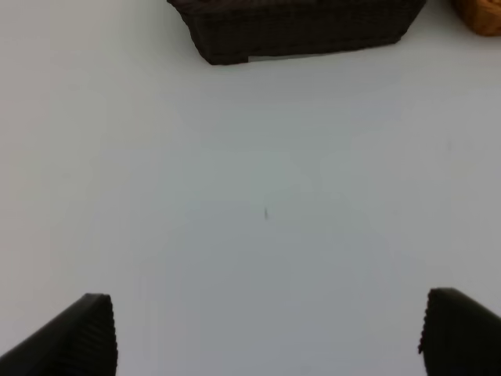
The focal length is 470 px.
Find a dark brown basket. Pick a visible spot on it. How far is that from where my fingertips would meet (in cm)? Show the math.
Where the fingertips would meet: at (267, 306), depth ≈ 12.4 cm
Dark brown basket: at (230, 30), depth ≈ 47.2 cm
Forward = object depth − fingertip depth = 47.2 − 12.4 = 34.8 cm
Right of the fingertips ≈ -2.7 cm
Down from the fingertips ≈ -18.9 cm
Straight-line distance = √(forward² + right² + down²) = √(34.8² + (-2.7)² + (-18.9)²) = 39.7 cm
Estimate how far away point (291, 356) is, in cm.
36.9
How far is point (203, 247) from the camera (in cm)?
41.5
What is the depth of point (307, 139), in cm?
47.9
